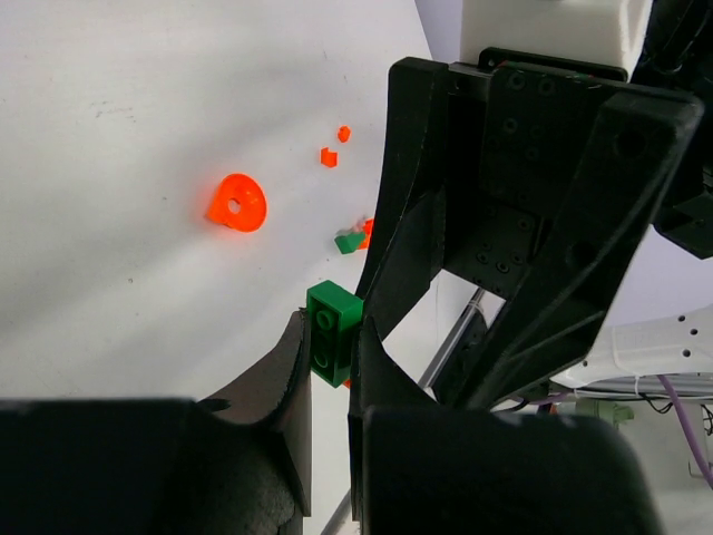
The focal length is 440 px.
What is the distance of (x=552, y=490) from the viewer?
30mm

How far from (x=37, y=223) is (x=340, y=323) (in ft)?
0.72

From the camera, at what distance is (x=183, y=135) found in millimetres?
329

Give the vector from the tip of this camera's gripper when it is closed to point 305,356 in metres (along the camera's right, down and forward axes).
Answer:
(-0.006, 0.003, -0.043)

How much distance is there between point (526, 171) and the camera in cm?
15.2

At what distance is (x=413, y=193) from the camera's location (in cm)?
16.6

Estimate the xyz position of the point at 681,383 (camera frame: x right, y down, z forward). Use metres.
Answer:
(0.547, 0.190, 0.722)

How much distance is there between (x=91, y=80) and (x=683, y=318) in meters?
0.56

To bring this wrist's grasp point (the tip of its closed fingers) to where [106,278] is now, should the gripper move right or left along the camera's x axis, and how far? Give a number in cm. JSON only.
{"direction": "left", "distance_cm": 15.2}

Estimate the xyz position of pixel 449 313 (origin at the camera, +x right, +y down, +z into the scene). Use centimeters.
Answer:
(14.0, 6.4, 64.6)

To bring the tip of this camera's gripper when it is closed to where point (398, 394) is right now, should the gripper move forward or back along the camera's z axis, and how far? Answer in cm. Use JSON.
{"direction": "back", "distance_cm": 6.7}

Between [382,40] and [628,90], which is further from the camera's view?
[382,40]

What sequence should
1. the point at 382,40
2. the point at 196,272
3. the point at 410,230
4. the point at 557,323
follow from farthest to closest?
the point at 382,40
the point at 196,272
the point at 410,230
the point at 557,323

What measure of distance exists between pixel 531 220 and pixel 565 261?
39mm

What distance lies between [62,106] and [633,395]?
3.126 feet

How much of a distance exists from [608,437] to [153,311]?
306mm

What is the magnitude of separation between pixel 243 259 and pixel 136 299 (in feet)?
0.31

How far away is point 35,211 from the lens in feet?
0.81

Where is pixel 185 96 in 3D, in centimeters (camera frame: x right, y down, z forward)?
(-13.1, -13.4, 33.4)

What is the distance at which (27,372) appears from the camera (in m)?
0.24

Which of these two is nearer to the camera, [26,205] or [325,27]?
[26,205]

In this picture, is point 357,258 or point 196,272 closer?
point 196,272

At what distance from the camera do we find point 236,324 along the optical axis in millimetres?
348

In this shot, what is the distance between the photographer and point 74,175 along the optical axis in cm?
26.6

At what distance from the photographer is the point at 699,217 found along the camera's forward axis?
0.688 ft

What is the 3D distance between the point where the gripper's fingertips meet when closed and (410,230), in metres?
0.05

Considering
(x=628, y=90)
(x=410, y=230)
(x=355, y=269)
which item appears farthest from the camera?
(x=355, y=269)
